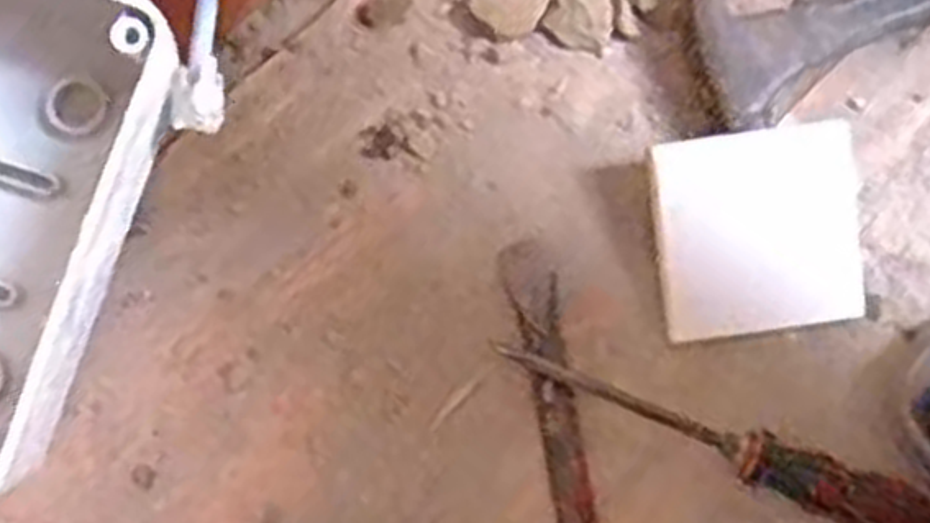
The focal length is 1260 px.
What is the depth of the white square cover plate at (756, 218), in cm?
54.3
